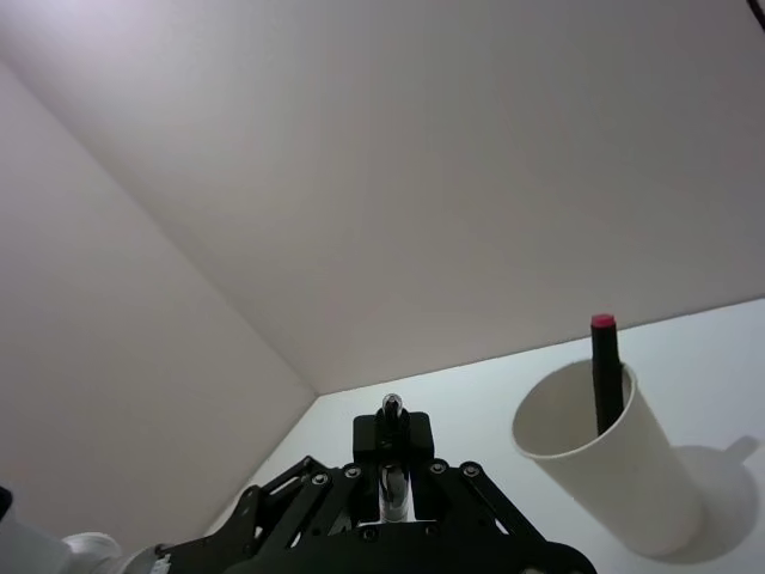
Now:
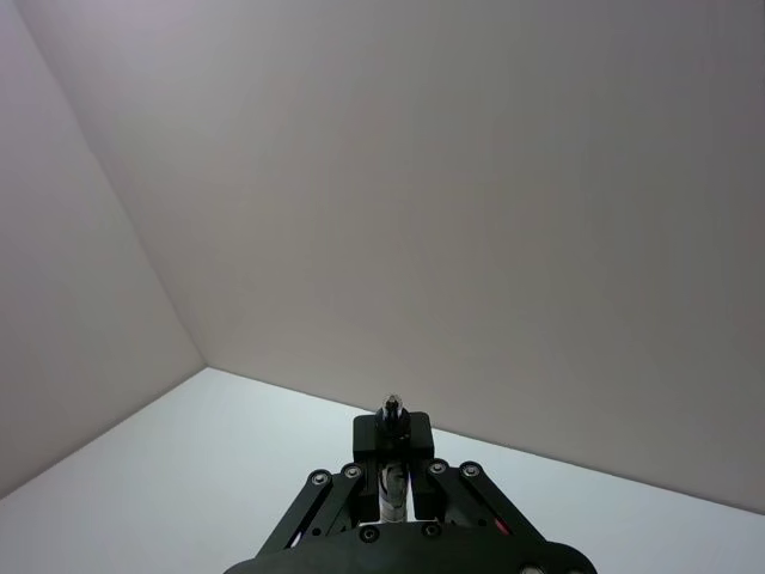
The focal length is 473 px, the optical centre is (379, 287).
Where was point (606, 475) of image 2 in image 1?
[702, 315]
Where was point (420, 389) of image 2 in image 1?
[508, 320]
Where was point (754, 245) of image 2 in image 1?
[726, 37]
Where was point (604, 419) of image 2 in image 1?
[676, 262]
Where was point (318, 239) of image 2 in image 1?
[375, 224]
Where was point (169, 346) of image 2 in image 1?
[279, 386]
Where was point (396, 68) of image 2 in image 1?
[388, 47]
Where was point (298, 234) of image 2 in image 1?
[357, 229]
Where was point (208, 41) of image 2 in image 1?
[238, 101]
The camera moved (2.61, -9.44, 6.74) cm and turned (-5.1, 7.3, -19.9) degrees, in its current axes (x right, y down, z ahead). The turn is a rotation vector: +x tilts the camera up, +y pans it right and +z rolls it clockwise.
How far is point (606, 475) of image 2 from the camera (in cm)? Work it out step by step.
In image 1: (702, 315)
Lens distortion: small
Corrected for the turn = (702, 315) rotated by (5.1, -7.3, 19.9) degrees = (600, 363)
Parallax in y = 363 - 475 = -112 px
Pixels from centre = 363 - 287 = 76 px
Depth = (focal length · move down - pixels from centre · move ahead) / parallax = (473 · (-9.44) - 76 · 6.74) / (-112) = (-4465.12 - 512.24) / (-112) = -4977.36 / (-112) = 44.4 cm
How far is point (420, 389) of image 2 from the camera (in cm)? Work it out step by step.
In image 1: (508, 320)
Lens distortion: small
Corrected for the turn = (508, 320) rotated by (5.1, -7.3, 19.9) degrees = (435, 309)
Parallax in y = 309 - 389 = -80 px
Pixels from centre = 309 - 287 = 22 px
Depth = (focal length · move down - pixels from centre · move ahead) / parallax = (473 · (-9.44) - 22 · 6.74) / (-80) = (-4465.12 - 148.28) / (-80) = -4613.4 / (-80) = 57.7 cm
